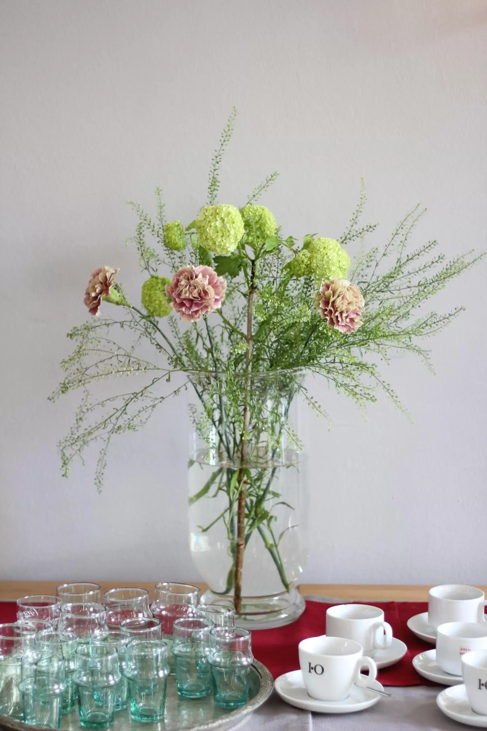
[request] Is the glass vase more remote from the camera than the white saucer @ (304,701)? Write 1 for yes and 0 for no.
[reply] 1
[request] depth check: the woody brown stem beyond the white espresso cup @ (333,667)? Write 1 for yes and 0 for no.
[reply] 1
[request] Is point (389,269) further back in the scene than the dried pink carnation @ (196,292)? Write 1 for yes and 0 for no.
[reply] 1
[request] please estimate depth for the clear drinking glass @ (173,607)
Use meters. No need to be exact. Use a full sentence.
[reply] From the lens, the clear drinking glass @ (173,607) is about 1.5 m away.
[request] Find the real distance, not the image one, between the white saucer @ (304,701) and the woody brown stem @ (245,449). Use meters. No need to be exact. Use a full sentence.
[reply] Between the white saucer @ (304,701) and the woody brown stem @ (245,449), the distance is 0.4 m.
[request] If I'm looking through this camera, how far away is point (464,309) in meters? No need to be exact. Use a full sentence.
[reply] From the viewpoint of this photo, point (464,309) is 1.8 m away.
